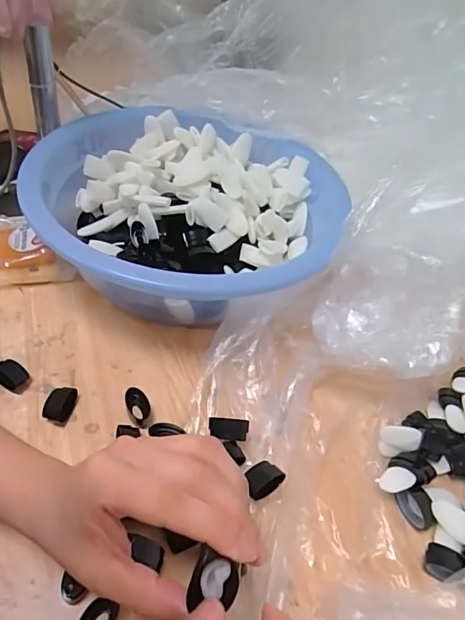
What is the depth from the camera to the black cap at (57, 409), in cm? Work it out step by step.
Opposite edges: (69, 387), (52, 423)
Real size across the line of sight ≈ 3.5 cm
Size in the image = √((69 − 52)² + (423 − 387)²) = 40 px
Focal length ≈ 440 px
Depth = focal length × real size ÷ size in the image = 440 × 3.5 ÷ 40 = 38.5 cm
